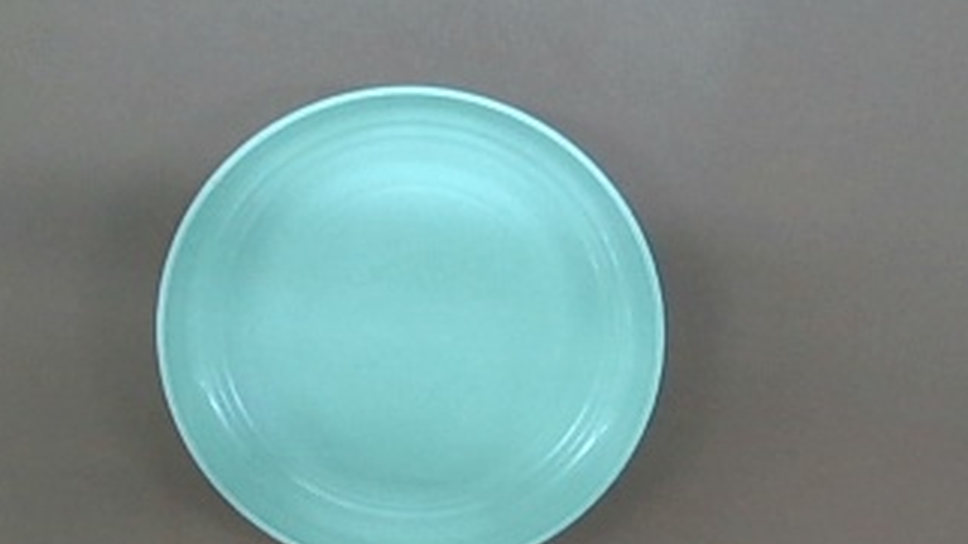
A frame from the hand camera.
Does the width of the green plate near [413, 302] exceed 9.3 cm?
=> yes
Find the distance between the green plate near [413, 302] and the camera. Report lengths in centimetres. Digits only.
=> 47.0
